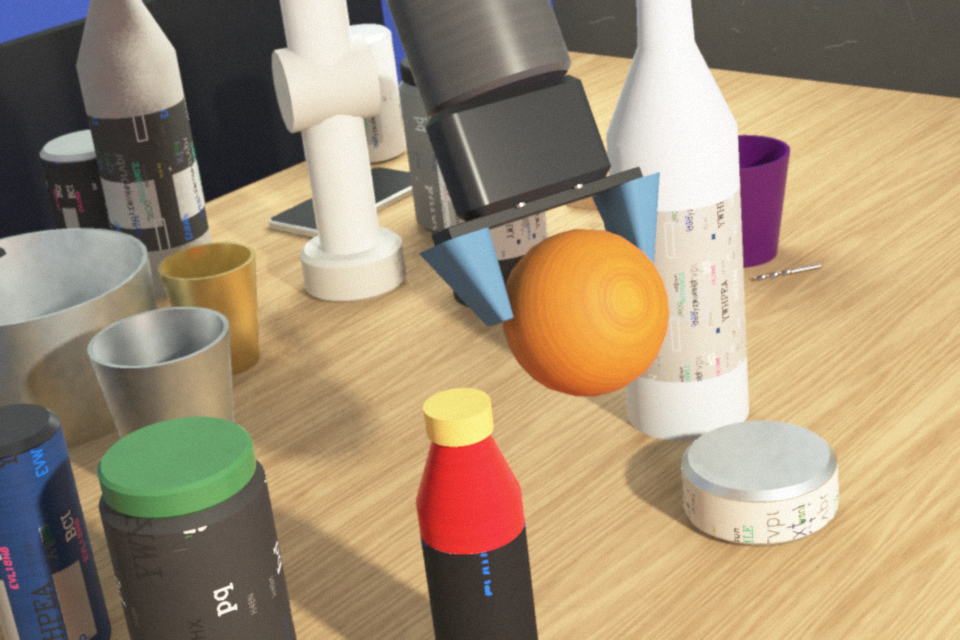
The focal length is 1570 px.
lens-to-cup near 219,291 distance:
107.3cm
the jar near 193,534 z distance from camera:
69.3cm
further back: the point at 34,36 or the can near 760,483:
the point at 34,36
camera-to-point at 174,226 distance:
123.4cm
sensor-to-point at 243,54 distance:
184.7cm
